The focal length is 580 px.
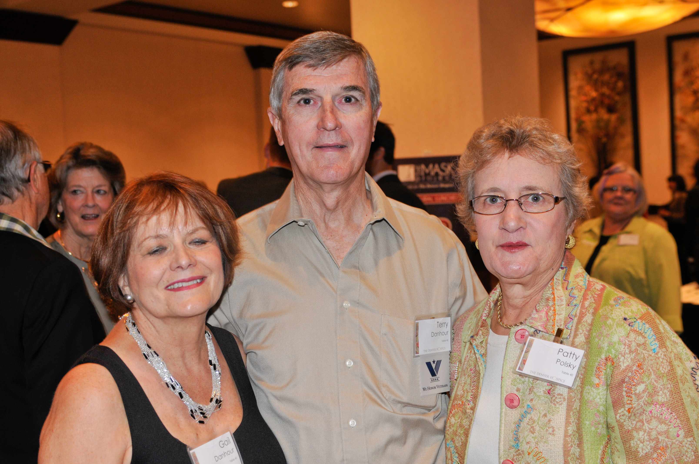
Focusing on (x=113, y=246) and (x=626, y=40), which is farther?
(x=626, y=40)

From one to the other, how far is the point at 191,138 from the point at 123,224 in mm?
7927

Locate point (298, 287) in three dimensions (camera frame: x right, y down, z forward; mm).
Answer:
(-157, 173, 1795)

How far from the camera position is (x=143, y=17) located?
7867mm

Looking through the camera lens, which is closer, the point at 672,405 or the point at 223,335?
the point at 672,405

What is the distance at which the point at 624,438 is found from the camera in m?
1.36

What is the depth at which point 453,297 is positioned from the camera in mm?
1962

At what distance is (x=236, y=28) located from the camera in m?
8.97

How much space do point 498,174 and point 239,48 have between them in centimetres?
877

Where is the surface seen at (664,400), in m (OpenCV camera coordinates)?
(0.72, 0.38, 1.32)

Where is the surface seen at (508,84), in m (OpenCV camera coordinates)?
(1.14, -1.06, 4.18)

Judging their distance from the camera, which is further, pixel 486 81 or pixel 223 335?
pixel 486 81

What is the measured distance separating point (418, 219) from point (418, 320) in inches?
14.9

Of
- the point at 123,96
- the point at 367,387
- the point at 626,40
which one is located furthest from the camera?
the point at 626,40

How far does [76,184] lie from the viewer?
3.20 meters

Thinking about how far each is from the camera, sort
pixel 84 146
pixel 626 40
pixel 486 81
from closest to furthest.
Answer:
pixel 84 146 → pixel 486 81 → pixel 626 40

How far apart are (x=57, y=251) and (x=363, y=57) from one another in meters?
1.39

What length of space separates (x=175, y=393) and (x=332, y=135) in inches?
34.6

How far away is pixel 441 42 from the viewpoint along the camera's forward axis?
4035 mm

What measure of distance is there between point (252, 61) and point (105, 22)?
2.58m

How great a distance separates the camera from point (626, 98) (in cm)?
975

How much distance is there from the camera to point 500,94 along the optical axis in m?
4.11

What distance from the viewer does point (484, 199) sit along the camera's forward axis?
5.44 feet
